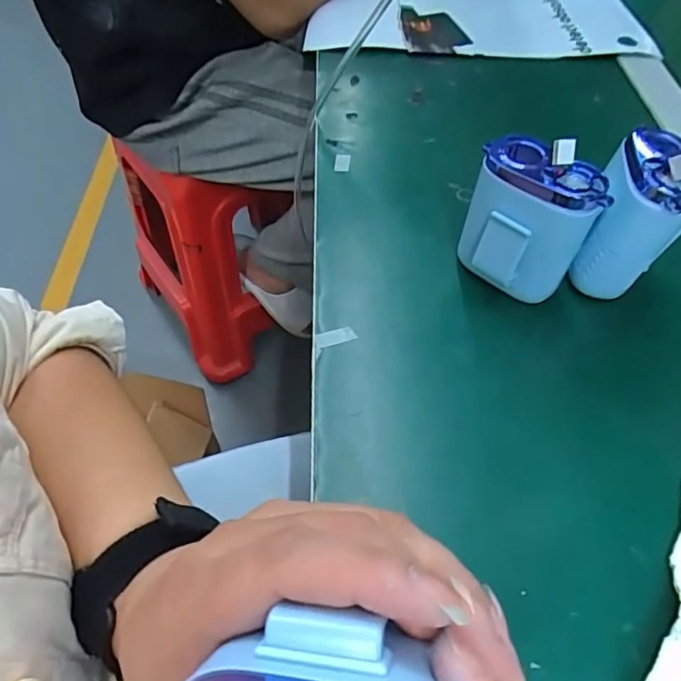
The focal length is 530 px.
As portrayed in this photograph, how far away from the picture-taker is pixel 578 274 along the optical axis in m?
0.326

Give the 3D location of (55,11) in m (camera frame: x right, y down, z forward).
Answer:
(-0.366, -0.421, 0.682)

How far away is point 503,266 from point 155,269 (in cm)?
99.0

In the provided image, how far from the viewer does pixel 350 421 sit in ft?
0.933

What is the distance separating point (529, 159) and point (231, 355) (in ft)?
3.068

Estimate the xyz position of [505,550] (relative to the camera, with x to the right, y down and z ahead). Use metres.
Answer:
(0.076, 0.097, 0.247)

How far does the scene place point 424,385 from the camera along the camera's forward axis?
0.299m

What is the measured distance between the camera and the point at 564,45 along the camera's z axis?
1.728 ft

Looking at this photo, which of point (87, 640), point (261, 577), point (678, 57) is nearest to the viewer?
point (261, 577)

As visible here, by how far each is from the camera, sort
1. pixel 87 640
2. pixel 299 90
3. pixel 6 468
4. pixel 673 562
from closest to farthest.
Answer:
pixel 6 468, pixel 87 640, pixel 673 562, pixel 299 90

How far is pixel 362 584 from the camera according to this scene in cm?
12.3

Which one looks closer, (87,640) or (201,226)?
(87,640)

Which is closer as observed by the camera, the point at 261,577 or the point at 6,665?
the point at 261,577

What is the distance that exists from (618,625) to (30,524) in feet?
0.806

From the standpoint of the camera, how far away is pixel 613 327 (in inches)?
13.07

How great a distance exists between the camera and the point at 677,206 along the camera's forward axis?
27.3 cm

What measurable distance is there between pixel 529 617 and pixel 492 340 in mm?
151

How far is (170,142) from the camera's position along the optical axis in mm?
742

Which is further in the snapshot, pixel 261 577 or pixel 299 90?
pixel 299 90

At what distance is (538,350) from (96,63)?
0.701 metres

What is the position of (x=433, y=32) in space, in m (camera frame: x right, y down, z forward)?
(0.094, -0.312, 0.539)

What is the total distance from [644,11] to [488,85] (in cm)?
44.5

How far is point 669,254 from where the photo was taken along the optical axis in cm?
36.0
